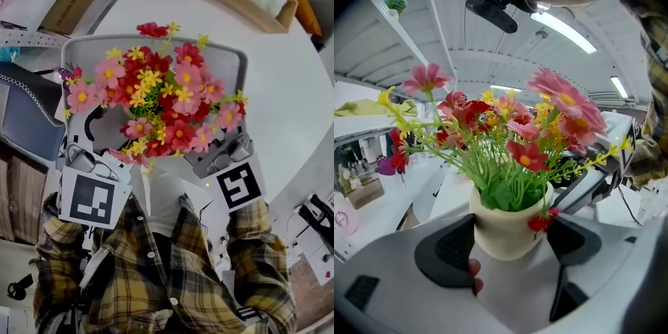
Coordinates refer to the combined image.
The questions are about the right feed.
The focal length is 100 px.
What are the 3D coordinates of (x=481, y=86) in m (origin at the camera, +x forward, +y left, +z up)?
(3.514, 0.869, 3.404)

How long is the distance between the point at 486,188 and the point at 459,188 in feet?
0.915

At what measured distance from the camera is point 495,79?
3118mm

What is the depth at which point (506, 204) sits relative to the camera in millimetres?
71

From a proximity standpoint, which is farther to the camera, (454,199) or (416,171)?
(416,171)

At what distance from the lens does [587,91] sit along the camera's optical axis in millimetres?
2503

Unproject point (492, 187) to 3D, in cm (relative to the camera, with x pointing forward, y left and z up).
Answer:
(7.9, 0.7, -1.7)

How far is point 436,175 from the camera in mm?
763

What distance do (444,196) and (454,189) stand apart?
41mm

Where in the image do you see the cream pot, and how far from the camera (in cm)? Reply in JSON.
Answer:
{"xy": [507, 229], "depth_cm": 6.8}

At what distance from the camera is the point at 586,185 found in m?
0.094

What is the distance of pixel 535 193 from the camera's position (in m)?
0.077

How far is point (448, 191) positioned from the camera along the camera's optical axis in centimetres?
30.2

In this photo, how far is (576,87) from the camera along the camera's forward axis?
8.216 feet

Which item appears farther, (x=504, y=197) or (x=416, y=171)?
(x=416, y=171)

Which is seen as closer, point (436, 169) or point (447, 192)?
point (447, 192)

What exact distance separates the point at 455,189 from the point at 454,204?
70mm

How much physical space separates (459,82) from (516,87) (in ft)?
7.855
